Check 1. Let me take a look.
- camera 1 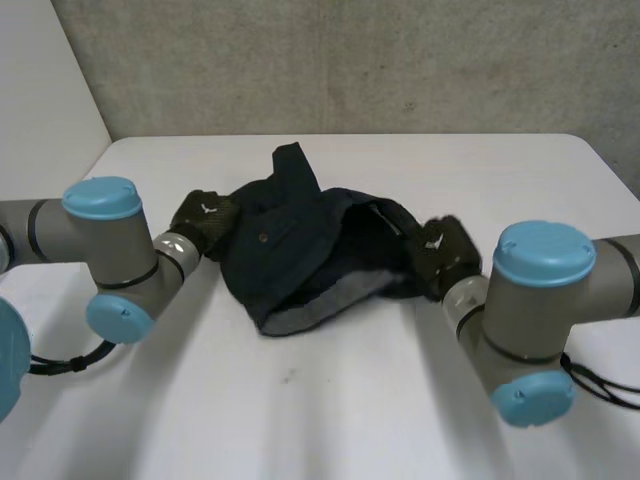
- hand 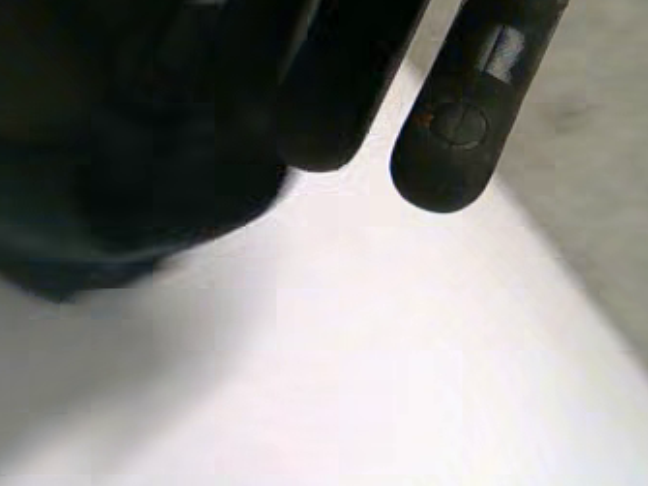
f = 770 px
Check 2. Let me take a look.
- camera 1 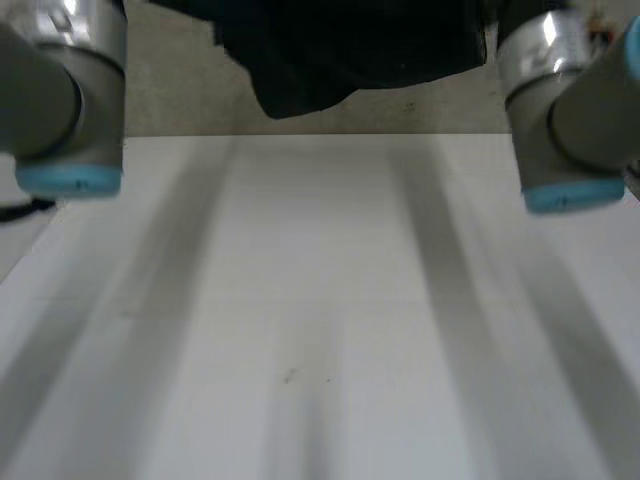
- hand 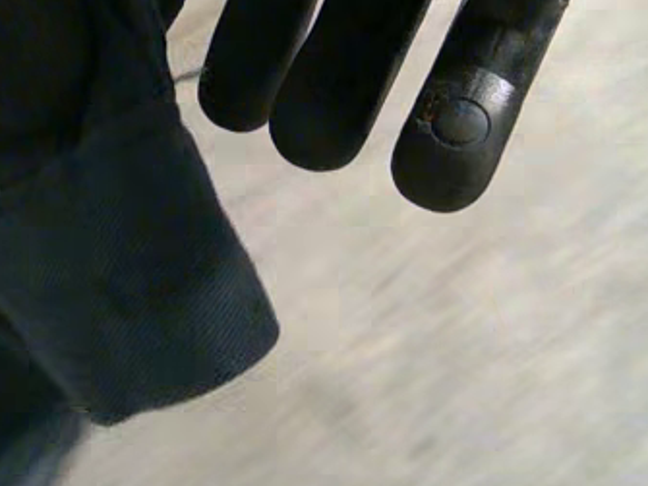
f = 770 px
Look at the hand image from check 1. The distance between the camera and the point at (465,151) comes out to 116 mm.
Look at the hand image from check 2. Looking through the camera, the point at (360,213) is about 620 mm away.
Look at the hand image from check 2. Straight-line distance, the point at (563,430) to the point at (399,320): 150 mm.
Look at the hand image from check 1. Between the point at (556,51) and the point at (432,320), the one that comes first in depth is the point at (432,320).
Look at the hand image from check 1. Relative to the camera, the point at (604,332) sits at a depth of 607 mm.
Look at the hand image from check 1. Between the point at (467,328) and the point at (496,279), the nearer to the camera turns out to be the point at (467,328).
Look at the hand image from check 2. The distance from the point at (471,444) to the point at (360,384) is 93 mm.
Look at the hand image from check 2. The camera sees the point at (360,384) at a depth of 580 mm.
